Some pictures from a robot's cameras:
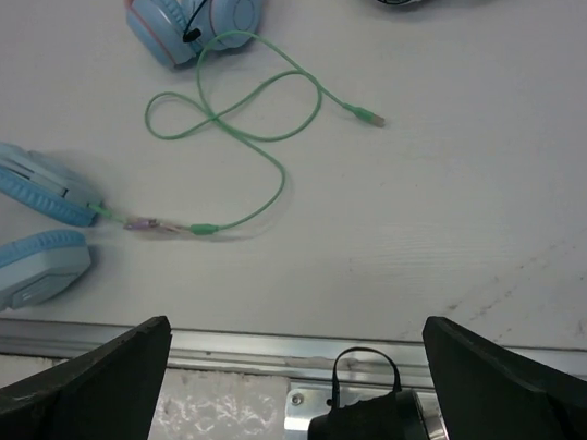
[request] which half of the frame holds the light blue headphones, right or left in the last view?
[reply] left
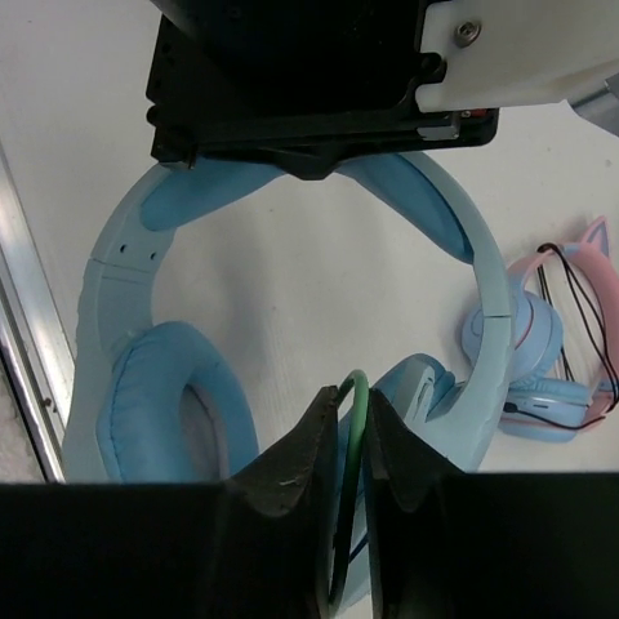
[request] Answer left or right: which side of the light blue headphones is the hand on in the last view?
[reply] right
